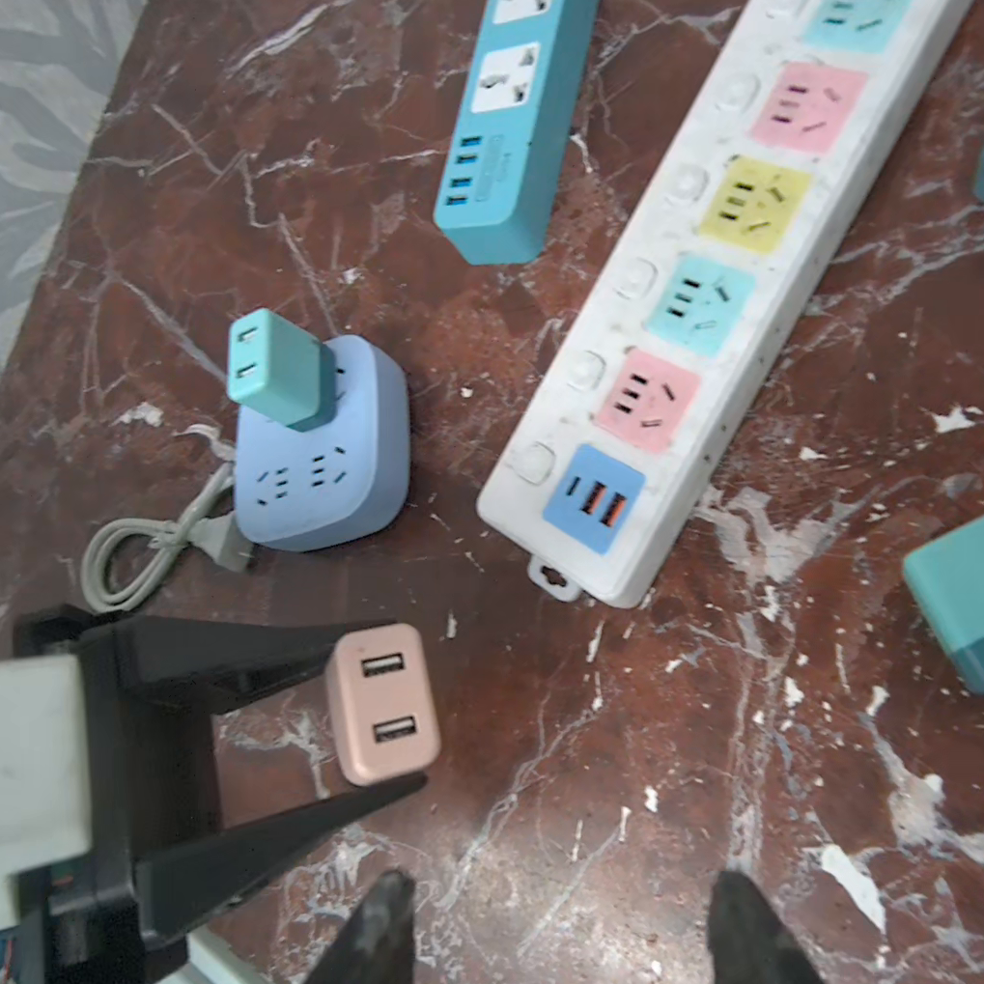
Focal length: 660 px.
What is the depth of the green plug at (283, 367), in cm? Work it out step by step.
Physical size ≈ 4.4 cm
Edge pixels: (260, 414), (302, 329)
Size in the image = √((302 − 260)² + (414 − 329)²) = 95 px
Distance = focal length × physical size / size in the image = 660 × 4.4 / 95 = 30.6 cm
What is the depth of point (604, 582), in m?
0.255
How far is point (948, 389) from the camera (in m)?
0.245
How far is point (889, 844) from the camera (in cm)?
22.3
